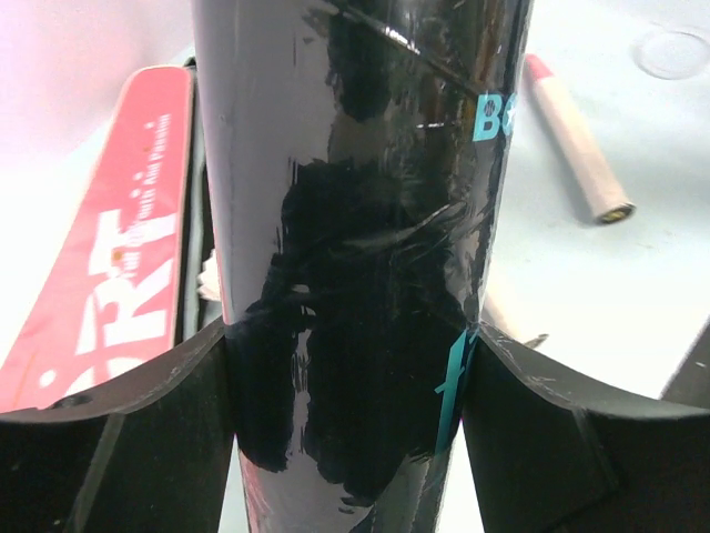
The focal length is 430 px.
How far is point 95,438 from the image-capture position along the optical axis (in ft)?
0.225

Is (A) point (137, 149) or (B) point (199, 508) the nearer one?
(B) point (199, 508)

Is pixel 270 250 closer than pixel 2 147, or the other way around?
pixel 270 250

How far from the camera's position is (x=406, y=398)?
103 mm

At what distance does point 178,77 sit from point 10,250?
30.0cm

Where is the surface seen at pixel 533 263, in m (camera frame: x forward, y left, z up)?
(0.369, -0.149, 0.005)

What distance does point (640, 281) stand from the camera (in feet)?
1.130

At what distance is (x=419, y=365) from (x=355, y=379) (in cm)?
1.5

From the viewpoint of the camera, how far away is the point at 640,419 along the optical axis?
64 mm

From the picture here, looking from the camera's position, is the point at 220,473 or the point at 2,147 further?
the point at 2,147

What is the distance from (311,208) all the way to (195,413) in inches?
2.12

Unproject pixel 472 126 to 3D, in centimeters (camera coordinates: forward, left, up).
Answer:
(8.4, -2.2, 2.8)

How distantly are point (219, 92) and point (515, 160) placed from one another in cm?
38.1

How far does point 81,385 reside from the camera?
0.401 metres

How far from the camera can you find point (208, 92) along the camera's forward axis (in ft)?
0.288

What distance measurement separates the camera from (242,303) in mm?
102

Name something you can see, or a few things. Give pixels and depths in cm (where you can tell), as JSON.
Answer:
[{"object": "small clear round disc", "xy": [671, 50]}, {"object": "long black tube", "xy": [355, 222], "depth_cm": 8.6}, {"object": "racket handle", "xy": [577, 144], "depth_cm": 38.6}]

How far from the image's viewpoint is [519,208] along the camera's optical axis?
1.289 ft
